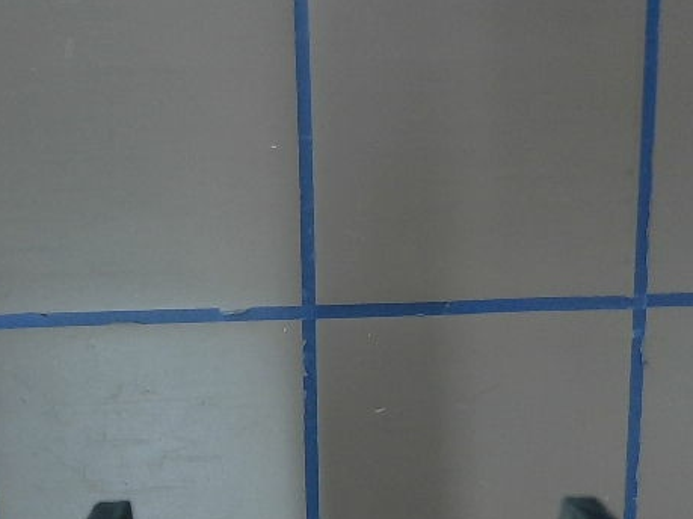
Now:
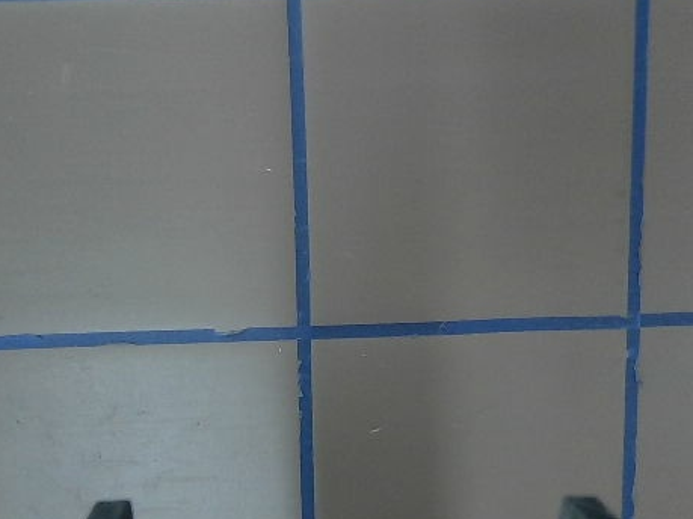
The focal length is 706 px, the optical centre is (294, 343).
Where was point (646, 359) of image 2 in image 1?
[652, 340]
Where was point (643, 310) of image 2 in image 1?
[650, 290]
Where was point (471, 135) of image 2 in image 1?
[479, 112]
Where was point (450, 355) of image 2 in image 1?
[455, 335]
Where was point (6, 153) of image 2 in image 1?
[9, 129]
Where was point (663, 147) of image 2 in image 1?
[673, 125]
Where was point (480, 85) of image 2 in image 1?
[489, 61]
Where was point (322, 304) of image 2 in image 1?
[326, 283]
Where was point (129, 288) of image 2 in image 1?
[133, 267]
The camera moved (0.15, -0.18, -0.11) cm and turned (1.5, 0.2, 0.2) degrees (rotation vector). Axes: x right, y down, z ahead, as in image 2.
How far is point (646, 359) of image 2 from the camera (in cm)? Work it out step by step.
Match in image 1: (652, 340)
Lens distortion: small
Corrected for the turn = (652, 340) rotated by (-1.5, -0.2, -0.2) degrees = (649, 357)
Shift in x = 649 - 646 = 3 px, too small to triangulate
Depth by eye ~ 51.2 cm
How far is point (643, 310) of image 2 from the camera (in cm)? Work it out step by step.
Match in image 1: (650, 290)
Lens distortion: small
Corrected for the turn = (650, 290) rotated by (-1.5, -0.2, -0.2) degrees = (646, 307)
Shift in x = 646 - 643 = 3 px, too small to triangulate
Depth by eye ~ 50.8 cm
